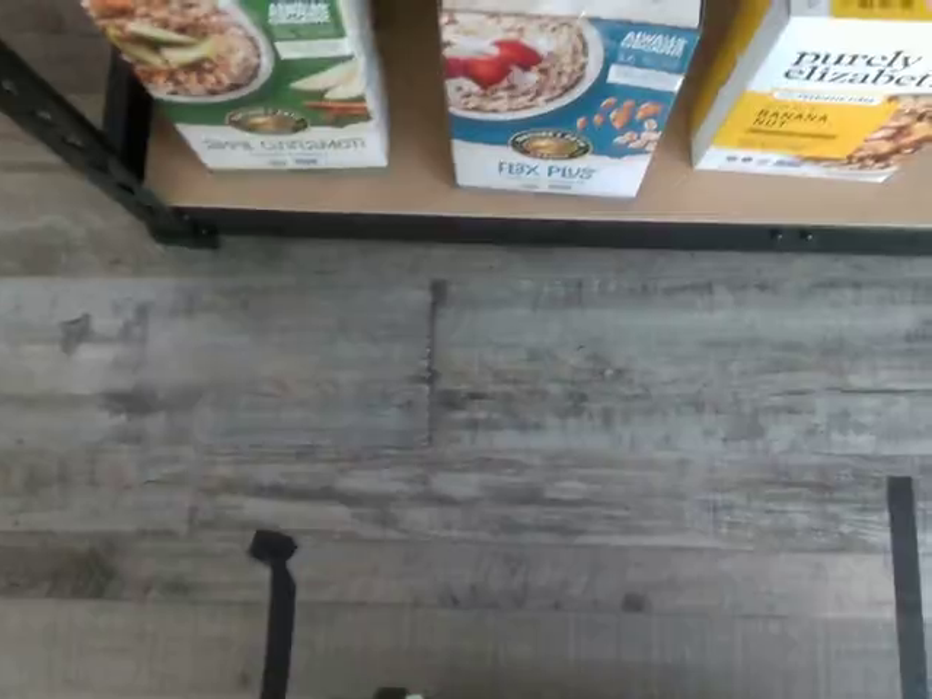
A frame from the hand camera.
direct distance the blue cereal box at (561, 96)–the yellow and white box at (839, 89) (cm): 14.9
